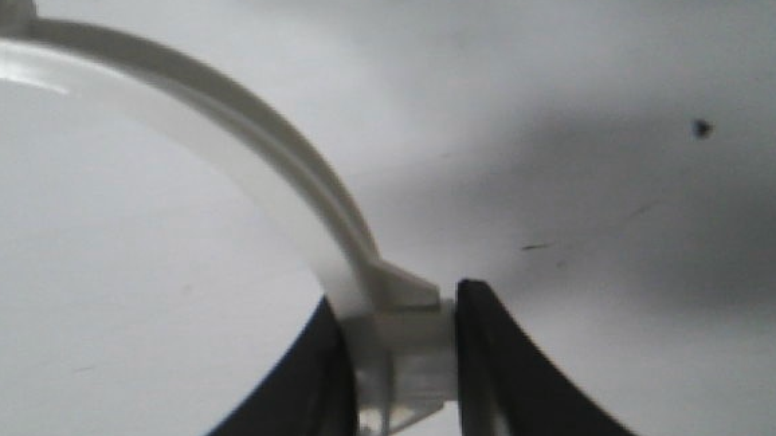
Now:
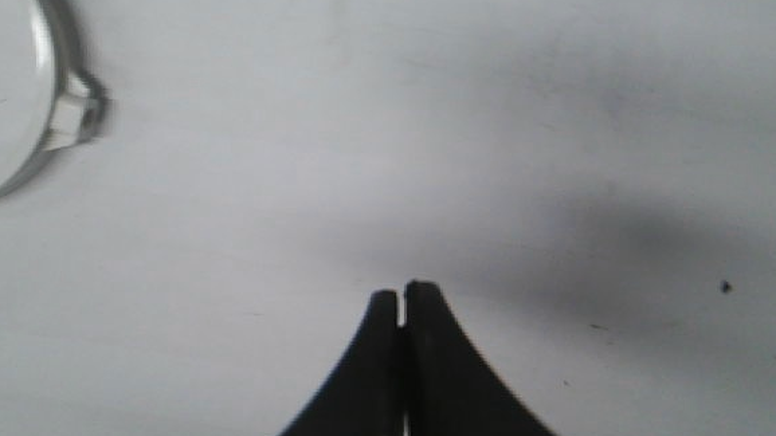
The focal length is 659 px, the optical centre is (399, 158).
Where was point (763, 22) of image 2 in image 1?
out of view
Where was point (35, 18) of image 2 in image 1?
out of view
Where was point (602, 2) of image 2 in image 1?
out of view
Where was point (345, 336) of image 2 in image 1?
[181, 365]
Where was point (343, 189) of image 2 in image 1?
[87, 180]
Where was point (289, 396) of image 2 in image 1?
out of view
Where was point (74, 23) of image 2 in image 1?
out of view
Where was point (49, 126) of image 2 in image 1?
out of view
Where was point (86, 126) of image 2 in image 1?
out of view
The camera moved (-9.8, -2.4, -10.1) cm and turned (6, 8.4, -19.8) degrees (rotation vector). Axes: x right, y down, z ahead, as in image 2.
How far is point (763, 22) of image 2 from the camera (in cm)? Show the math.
In image 1: out of view, so can't triangulate
Depth ~ 27.7 cm
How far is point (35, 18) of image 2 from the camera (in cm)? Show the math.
In image 1: out of view, so can't triangulate
Depth ~ 26.3 cm
